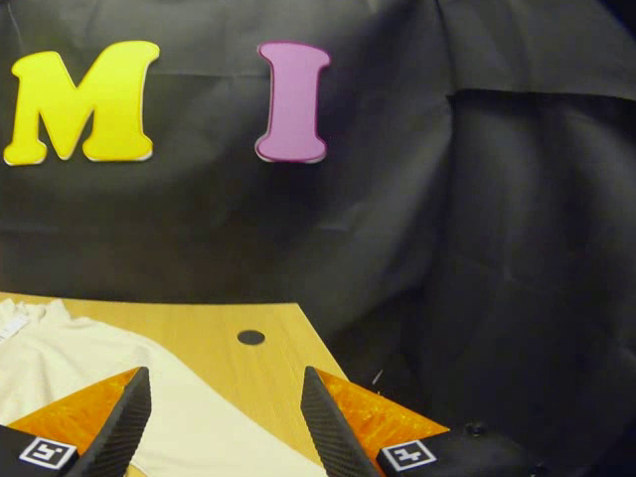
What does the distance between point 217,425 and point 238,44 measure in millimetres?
774

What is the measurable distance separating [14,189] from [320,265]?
0.742 m

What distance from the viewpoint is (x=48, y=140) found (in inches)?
17.84

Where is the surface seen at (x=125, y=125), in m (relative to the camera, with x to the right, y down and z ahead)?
(-0.363, -0.262, 0.508)

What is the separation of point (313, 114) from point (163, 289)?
549 mm

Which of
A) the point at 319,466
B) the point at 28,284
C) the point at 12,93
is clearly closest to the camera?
the point at 319,466

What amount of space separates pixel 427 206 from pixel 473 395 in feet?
1.675

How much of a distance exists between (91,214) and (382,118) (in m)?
0.688

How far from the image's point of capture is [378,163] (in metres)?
0.713

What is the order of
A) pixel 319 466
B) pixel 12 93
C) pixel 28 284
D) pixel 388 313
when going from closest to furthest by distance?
pixel 319 466 → pixel 12 93 → pixel 28 284 → pixel 388 313

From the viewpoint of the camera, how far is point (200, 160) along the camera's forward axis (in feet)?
1.908

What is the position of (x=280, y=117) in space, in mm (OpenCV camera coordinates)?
(-64, -282, 612)

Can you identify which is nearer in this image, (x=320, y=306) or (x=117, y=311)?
(x=117, y=311)

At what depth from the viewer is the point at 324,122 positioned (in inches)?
25.41

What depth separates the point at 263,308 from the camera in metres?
0.689

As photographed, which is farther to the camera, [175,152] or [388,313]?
[388,313]

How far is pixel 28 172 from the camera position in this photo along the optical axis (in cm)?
45.3

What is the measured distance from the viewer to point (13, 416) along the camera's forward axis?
7.65 inches

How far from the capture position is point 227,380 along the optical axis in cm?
43.0

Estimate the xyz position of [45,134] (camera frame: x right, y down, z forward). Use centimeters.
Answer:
(-54.5, -26.1, 44.7)

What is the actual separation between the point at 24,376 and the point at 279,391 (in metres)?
0.389

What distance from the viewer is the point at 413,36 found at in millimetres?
664

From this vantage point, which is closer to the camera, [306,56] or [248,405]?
[248,405]
